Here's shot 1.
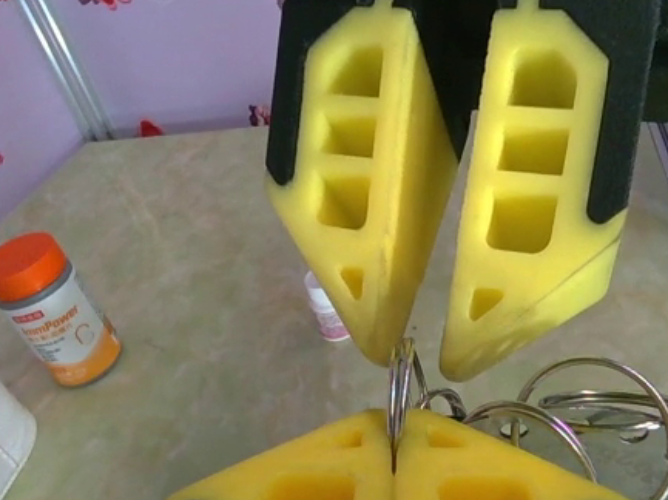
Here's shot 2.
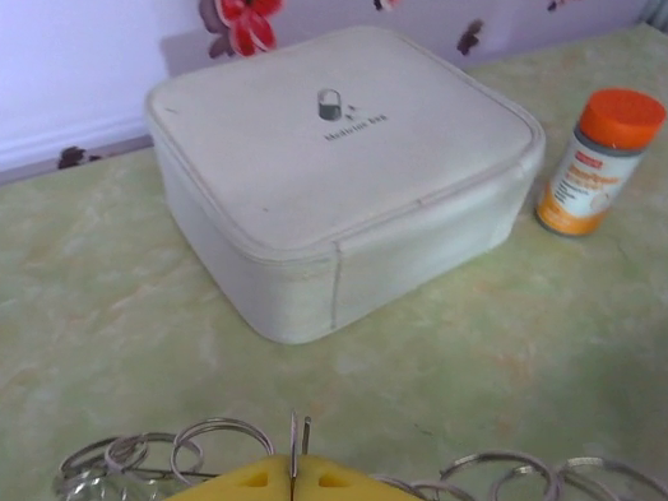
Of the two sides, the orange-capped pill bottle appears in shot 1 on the left.
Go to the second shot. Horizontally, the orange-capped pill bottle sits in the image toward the right.
